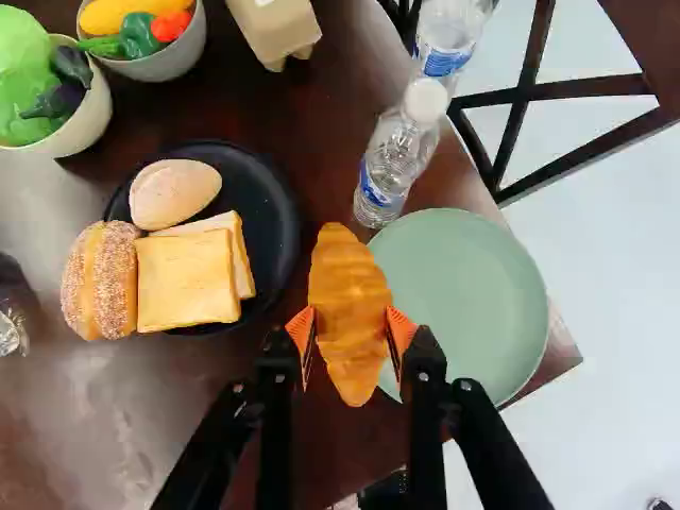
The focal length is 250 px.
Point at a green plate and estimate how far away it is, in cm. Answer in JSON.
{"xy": [461, 276], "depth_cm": 33.3}
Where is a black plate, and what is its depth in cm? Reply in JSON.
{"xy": [253, 190], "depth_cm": 34.0}
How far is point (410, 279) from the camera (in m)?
0.330
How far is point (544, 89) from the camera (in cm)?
44.1
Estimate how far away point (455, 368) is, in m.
0.316
